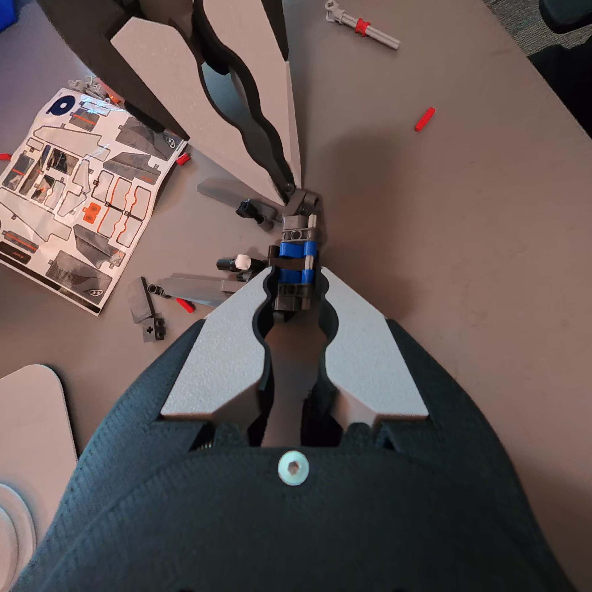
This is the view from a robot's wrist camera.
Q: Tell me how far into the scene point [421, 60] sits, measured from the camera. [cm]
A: In this image, the depth of point [421, 60] is roughly 16.8 cm.
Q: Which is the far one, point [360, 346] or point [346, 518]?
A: When point [360, 346] and point [346, 518] are compared by camera distance, the farther is point [360, 346].
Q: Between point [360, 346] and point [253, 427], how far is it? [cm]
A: The distance of point [253, 427] from point [360, 346] is about 11.3 cm.
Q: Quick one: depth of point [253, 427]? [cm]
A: Point [253, 427] appears at a camera distance of 15.9 cm.
